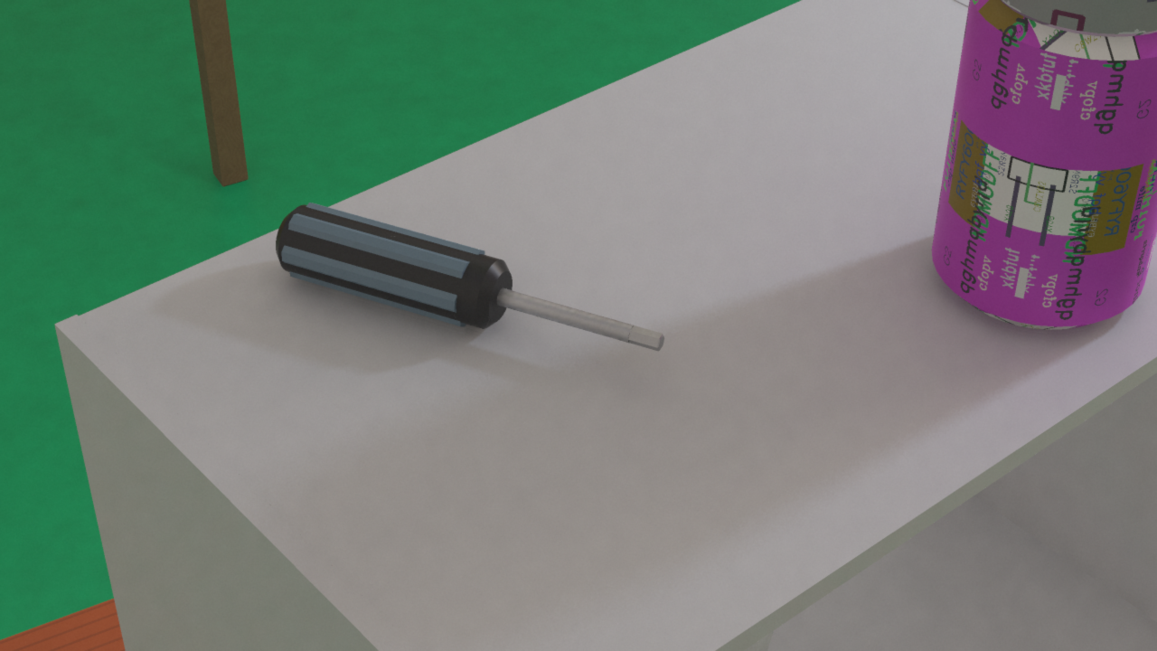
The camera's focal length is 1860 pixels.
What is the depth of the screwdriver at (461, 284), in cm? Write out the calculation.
Real size ≈ 13.3 cm
Opposite edges: (277, 232), (663, 343)
Apparent size = √((663 - 277)² + (343 - 232)²) = 402 px
Distance from the camera = focal length × real size / apparent size = 1860 × 13.3 / 402 = 61.5 cm
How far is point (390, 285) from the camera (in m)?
0.592
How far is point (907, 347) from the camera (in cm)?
59.2
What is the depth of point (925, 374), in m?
0.581
